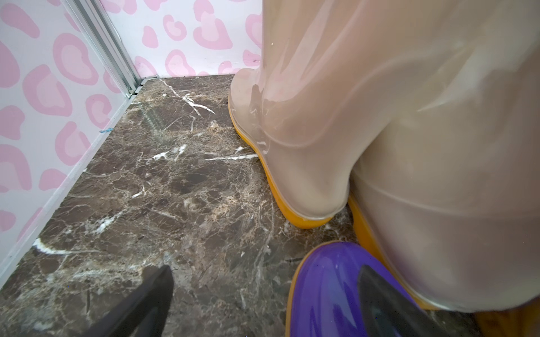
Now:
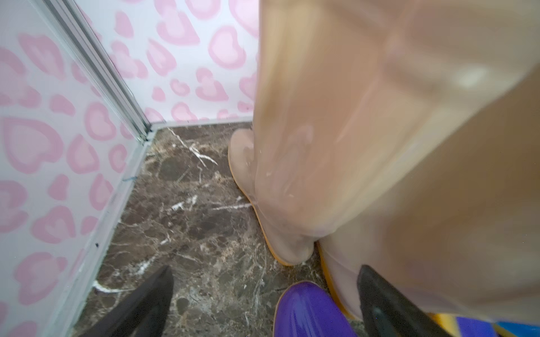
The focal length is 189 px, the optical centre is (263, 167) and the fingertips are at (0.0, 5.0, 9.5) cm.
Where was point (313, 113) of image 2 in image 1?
out of view
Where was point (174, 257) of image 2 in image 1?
[148, 214]
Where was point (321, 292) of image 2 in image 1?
[365, 254]
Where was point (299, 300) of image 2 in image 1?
[331, 267]
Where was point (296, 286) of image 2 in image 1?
[324, 247]
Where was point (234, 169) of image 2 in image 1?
[235, 113]
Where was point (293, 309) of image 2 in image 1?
[322, 282]
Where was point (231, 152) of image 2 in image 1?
[232, 96]
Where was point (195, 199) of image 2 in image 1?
[184, 149]
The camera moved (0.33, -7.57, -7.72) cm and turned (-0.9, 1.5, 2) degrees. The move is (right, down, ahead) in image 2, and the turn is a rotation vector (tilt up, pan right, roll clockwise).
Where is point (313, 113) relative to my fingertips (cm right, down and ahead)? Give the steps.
Same point in image 1: out of view, so can't triangulate
Depth by eye ≈ 11.6 cm
Right of the camera ≈ 3.1 cm
Down from the camera ≈ -3.1 cm
Offset = (right, down, depth) - fingertips = (3.1, -3.1, 11.6) - (0.0, 5.0, 9.5) = (3.1, -8.1, 2.1) cm
Between the fingers? no
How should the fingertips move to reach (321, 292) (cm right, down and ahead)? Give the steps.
Same point in image 1: (365, 254)
Lens distortion: small, but non-square pixels can throw off triangulation
Depth by eye ≈ 20.9 cm
Right of the camera ≈ 6.4 cm
Down from the camera ≈ 12.9 cm
Offset = (right, down, depth) - fingertips = (6.4, 12.9, 20.9) - (0.0, 5.0, 9.5) = (6.4, 7.9, 11.4) cm
Between the fingers? no
